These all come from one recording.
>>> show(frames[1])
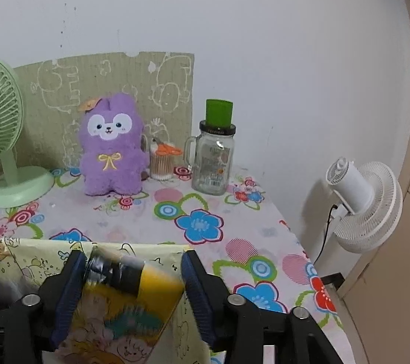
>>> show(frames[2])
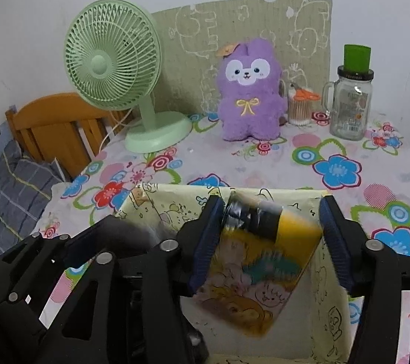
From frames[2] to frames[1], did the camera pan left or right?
right
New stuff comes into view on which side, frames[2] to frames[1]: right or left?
right
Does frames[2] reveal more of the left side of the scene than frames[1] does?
yes
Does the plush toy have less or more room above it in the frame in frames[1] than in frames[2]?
more
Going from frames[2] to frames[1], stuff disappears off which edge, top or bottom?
bottom
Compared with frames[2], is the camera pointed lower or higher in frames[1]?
higher
